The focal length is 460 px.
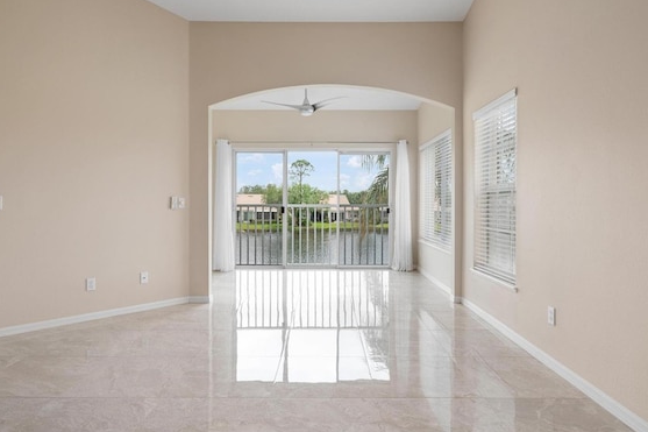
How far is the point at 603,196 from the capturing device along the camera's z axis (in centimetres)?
255

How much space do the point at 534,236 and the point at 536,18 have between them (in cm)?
162

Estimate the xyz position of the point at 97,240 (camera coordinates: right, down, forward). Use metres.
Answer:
(-2.15, 0.23, 4.33)

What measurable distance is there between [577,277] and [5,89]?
4.48 metres

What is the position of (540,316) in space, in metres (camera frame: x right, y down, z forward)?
(1.56, 0.72, 3.31)

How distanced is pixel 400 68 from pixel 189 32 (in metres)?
2.41

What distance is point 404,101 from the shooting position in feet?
23.5

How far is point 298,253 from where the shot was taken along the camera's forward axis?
7.82 meters

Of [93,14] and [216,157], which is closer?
[93,14]

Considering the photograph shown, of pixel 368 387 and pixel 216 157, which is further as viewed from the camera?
pixel 216 157

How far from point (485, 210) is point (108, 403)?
3612 mm

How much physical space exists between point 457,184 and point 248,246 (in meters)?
4.00

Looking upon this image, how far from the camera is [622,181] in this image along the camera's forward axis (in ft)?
7.81

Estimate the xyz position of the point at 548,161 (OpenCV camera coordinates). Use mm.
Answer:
(1580, -386, 3220)

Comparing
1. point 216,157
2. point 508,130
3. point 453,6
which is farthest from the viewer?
point 216,157

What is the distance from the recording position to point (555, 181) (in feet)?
10.2

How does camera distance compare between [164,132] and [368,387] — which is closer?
[368,387]

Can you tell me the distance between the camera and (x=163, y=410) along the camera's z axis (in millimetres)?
2459

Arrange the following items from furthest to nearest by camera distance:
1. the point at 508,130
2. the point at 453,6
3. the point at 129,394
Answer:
the point at 453,6
the point at 508,130
the point at 129,394

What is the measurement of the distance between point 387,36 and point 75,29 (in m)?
3.17

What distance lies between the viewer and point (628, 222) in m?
2.33

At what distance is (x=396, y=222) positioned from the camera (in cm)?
759

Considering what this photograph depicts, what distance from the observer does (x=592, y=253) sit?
2655 millimetres
